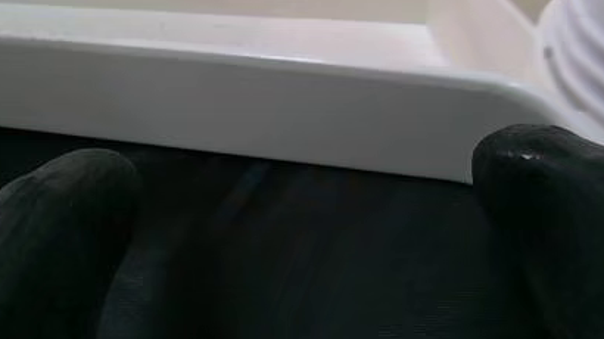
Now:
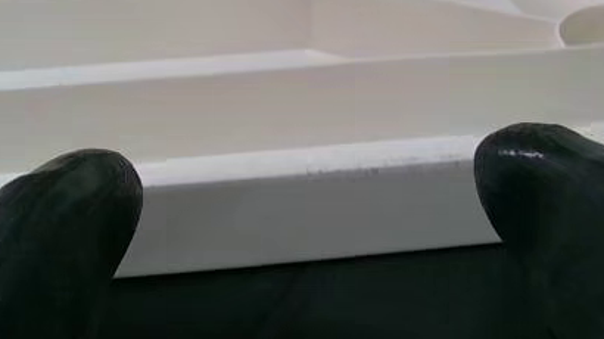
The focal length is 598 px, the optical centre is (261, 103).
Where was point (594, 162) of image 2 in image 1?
on the gripper
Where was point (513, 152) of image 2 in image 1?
on the gripper
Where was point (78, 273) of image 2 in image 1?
on the gripper
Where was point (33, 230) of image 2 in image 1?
on the gripper
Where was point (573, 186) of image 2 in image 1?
on the gripper
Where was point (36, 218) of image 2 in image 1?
on the gripper
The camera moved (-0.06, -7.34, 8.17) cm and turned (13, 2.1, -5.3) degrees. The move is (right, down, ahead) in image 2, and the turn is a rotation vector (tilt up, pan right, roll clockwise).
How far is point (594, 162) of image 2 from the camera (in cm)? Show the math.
Same point in image 1: it moves with the camera, so can't triangulate
Depth ≈ 7.6 cm
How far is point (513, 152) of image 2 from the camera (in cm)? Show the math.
Same point in image 1: it moves with the camera, so can't triangulate
Depth ≈ 8.7 cm
